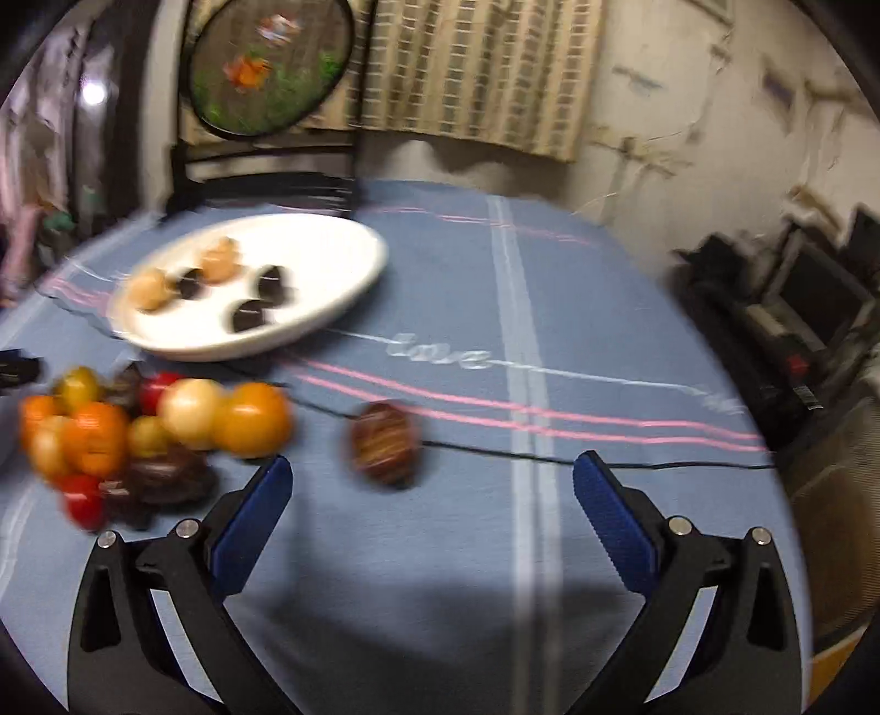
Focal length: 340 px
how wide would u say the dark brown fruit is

1.4 inches

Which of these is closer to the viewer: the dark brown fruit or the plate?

the dark brown fruit

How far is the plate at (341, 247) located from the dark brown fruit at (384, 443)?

9.3 inches

